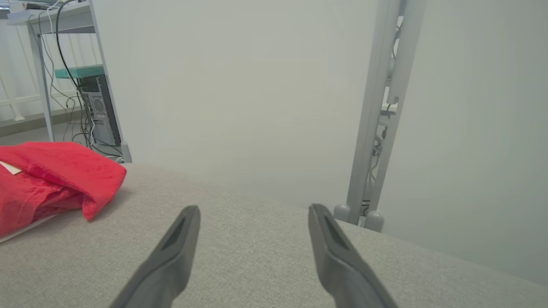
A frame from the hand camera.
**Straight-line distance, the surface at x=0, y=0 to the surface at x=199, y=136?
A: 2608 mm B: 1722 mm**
A: 2608 mm

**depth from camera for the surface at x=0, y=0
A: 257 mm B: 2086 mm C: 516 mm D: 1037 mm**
B: 2086 mm

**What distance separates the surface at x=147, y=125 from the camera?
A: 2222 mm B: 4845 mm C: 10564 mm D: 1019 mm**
D: 1019 mm

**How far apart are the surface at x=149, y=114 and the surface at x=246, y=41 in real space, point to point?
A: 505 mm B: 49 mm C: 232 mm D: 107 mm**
A: 505 mm

